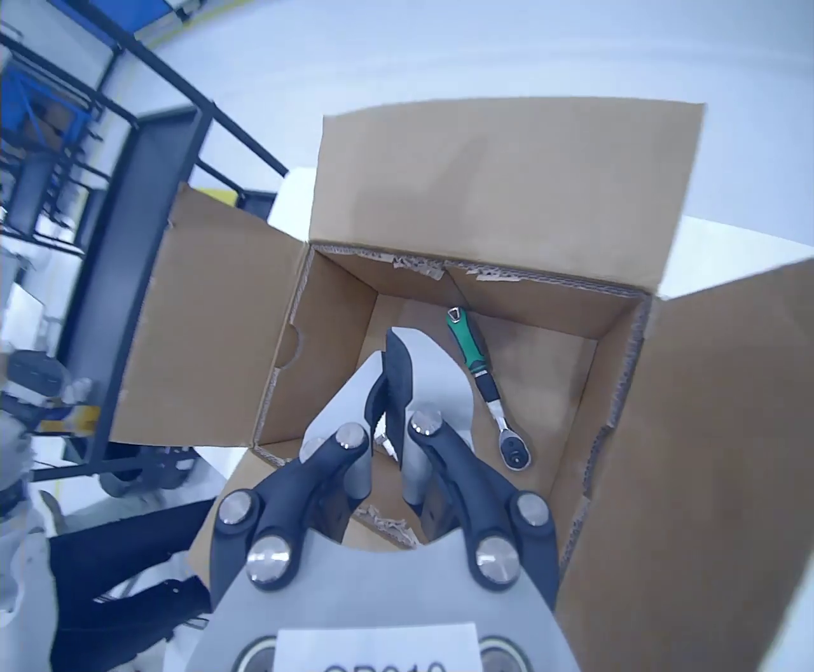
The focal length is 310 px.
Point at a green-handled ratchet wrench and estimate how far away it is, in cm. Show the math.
Position in the image: (516, 455)
Edges: (454, 307), (521, 469)
Apparent size = √((521 - 454)² + (469 - 307)²) = 175 px
Physical size ≈ 19.5 cm
Distance = focal length × physical size / apparent size = 310 × 19.5 / 175 = 34.5 cm
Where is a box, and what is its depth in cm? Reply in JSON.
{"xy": [662, 420], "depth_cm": 16.4}
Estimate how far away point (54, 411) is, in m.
0.542
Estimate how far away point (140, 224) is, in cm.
59.8
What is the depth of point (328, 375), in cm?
39.8
